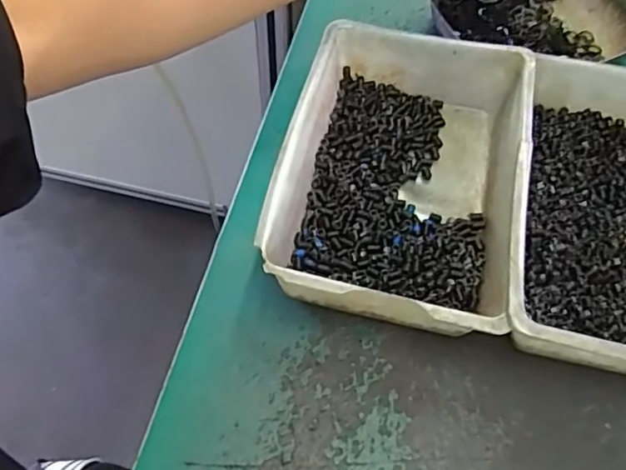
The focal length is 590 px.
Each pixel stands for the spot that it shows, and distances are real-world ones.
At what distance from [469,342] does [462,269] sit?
4.2 centimetres

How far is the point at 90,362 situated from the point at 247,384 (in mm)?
878

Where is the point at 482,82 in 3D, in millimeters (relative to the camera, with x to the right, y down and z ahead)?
(117, -105, 411)

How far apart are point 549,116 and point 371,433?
0.25m

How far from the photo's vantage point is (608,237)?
1.191 feet

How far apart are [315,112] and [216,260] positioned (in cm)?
11.5

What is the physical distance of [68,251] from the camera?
1203 millimetres

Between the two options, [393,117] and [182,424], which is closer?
[182,424]

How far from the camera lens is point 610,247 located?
0.36 m

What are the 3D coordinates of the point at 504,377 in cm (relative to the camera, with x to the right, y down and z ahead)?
(10.7, 7.9, 33.2)

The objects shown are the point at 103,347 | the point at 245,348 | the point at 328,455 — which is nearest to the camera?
the point at 328,455

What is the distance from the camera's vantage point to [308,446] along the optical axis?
0.32 meters

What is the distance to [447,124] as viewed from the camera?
0.42 m

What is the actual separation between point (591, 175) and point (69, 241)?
1.07 metres

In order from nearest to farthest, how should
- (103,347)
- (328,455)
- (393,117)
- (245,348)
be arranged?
1. (328,455)
2. (245,348)
3. (393,117)
4. (103,347)

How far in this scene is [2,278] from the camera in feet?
3.97

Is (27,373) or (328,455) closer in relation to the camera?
(328,455)

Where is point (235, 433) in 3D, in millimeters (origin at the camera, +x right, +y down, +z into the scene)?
(-42, 106, 317)

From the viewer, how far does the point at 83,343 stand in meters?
1.13

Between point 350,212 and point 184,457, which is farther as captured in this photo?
point 350,212

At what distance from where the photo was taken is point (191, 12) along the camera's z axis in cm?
33.1

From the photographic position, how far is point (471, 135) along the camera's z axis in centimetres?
41.9

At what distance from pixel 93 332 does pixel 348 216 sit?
89.6 cm
